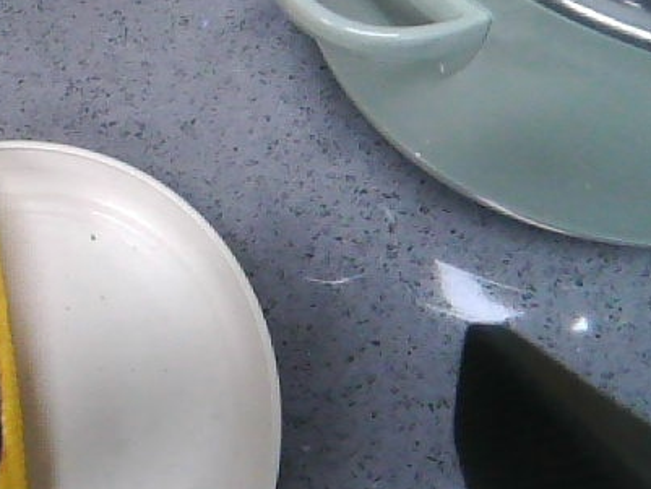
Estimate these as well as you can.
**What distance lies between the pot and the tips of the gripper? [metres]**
0.138 meters.

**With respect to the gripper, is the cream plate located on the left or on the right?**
Left.

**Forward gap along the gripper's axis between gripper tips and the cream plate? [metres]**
0.139 meters.

